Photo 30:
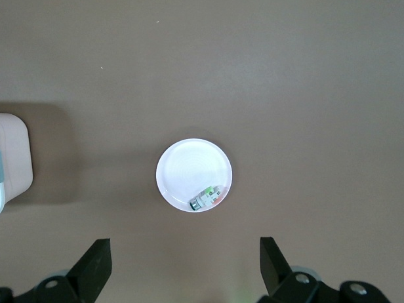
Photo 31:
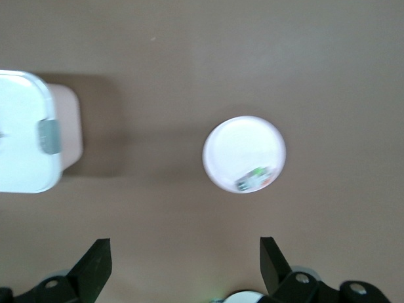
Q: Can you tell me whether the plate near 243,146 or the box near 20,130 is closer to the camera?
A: the box
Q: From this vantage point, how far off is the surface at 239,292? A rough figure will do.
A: approximately 696 millimetres
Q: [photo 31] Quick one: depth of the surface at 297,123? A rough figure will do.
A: approximately 581 millimetres
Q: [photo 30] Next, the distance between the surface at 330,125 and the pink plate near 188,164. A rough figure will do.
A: approximately 357 millimetres
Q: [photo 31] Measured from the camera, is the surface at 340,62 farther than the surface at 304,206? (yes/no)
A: no
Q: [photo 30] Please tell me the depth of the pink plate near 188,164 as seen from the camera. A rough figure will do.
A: approximately 626 millimetres
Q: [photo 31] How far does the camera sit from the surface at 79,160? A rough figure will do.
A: approximately 648 millimetres
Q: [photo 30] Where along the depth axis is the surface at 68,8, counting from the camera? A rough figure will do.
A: approximately 564 millimetres
